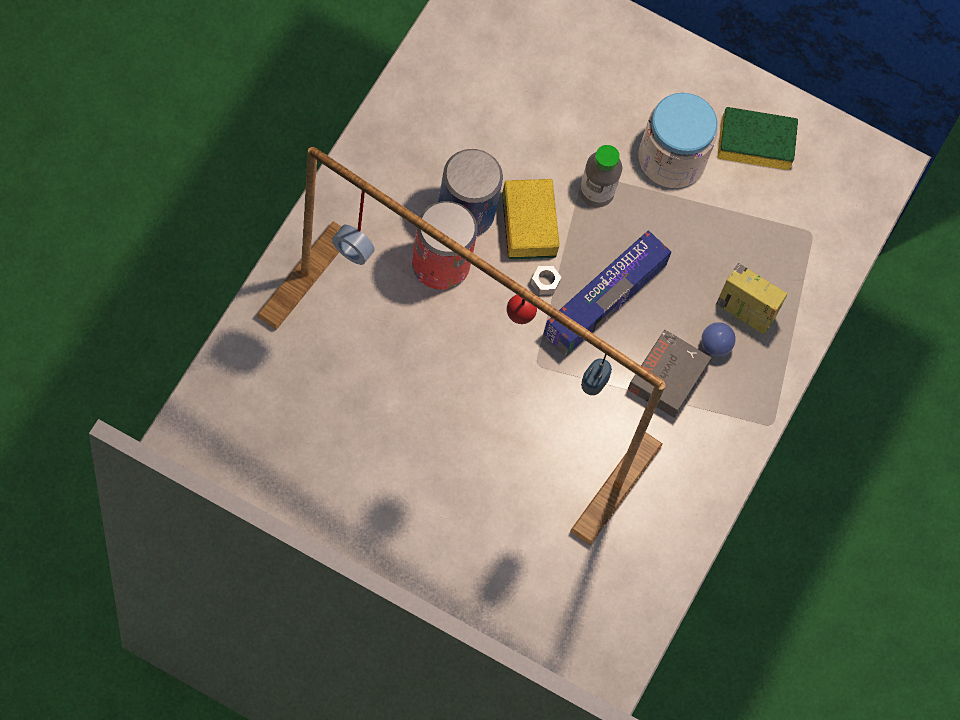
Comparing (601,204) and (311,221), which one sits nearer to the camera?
(311,221)

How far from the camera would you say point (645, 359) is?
10.132 feet

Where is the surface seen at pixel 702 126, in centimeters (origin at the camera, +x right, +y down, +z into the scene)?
(27.9, -29.3, 312.8)

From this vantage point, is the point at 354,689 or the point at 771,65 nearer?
the point at 354,689

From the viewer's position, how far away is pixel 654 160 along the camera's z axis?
316.2 centimetres

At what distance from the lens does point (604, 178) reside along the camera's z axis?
3121 mm

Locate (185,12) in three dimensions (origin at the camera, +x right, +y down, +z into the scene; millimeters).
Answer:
(-477, -563, 4038)

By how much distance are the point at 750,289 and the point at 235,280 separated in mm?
1063

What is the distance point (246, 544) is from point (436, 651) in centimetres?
25.1

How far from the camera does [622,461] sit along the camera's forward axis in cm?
305.0

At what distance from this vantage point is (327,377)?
10.071ft

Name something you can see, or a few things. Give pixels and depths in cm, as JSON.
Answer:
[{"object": "box", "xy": [609, 290], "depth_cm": 310.0}]

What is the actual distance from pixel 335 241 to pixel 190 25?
1223 millimetres

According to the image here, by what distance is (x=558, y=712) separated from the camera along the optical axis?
2799 mm

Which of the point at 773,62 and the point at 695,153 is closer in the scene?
the point at 695,153

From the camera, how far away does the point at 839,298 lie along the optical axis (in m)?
3.174

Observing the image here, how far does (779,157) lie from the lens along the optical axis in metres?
3.207

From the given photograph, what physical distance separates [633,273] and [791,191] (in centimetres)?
26.4
